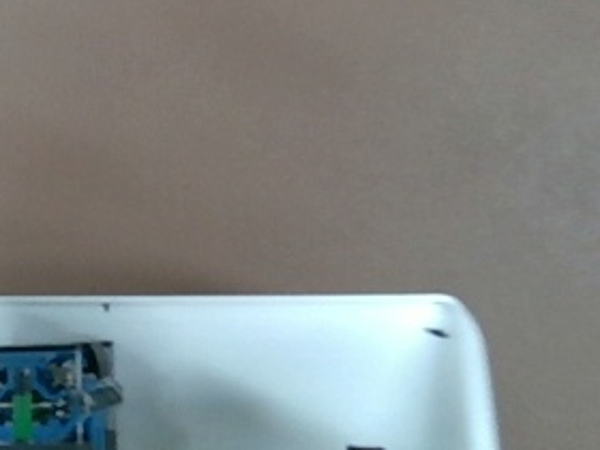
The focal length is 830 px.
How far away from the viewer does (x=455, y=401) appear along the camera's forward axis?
0.736 ft

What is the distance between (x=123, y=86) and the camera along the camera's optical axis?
0.452m

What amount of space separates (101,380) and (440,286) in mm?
244

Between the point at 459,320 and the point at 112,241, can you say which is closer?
the point at 459,320

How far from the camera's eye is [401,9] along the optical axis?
1.436 feet

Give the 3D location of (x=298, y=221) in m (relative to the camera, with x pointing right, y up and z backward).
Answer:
(-0.002, 0.002, -0.442)

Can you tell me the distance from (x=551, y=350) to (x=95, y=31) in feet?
0.953

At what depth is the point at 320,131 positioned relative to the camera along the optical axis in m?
0.441

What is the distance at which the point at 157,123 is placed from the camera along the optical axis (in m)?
0.449

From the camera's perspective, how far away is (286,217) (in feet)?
1.453

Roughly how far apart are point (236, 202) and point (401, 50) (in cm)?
11.7

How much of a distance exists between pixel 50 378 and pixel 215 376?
47 millimetres

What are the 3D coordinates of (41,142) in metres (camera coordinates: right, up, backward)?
(-0.147, 0.047, -0.456)

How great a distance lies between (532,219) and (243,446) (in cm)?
24.2

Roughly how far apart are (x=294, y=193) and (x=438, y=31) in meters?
0.111

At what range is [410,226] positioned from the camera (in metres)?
0.437

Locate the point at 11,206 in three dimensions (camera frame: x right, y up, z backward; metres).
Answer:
(-0.165, 0.010, -0.457)

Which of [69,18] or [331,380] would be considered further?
[69,18]

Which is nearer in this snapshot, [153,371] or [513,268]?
[153,371]

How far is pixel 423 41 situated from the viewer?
1.433ft

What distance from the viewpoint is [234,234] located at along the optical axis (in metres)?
0.445
